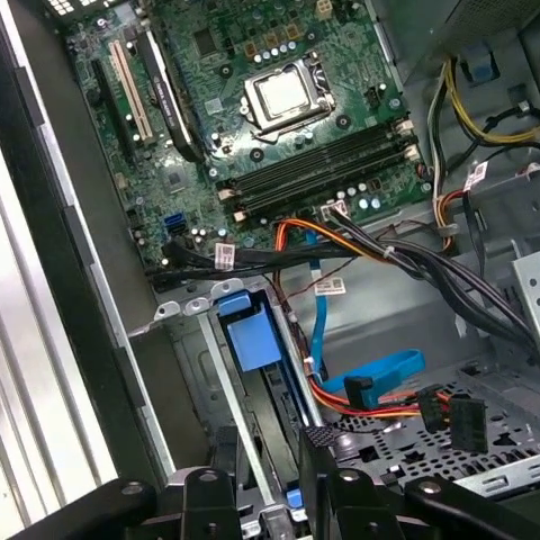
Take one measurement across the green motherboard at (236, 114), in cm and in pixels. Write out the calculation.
True span ≈ 24.6 cm
Edges: (106, 154), (389, 69)
Span in the image = √((389 − 106)² + (154 − 69)²) = 295 px
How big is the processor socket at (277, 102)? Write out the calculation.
True span ≈ 7.1 cm
Edges: (246, 116), (327, 81)
Span in the image = √((327 − 246)² + (116 − 81)²) = 88 px
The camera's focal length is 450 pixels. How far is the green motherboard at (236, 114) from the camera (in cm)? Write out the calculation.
Distance from the camera = focal length × true span ÷ span in the image = 450 × 24.6 ÷ 295 = 37.5 cm
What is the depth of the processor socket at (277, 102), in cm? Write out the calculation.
Distance from the camera = focal length × true span ÷ span in the image = 450 × 7.1 ÷ 88 = 36.3 cm
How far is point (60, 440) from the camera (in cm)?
40.7
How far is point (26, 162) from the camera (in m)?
0.222
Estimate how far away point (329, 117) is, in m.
0.365
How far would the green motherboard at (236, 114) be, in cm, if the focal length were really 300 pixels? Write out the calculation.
Distance from the camera = focal length × true span ÷ span in the image = 300 × 24.6 ÷ 295 = 25.0 cm
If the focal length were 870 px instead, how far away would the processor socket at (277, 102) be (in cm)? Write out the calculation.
Distance from the camera = focal length × true span ÷ span in the image = 870 × 7.1 ÷ 88 = 70.2 cm
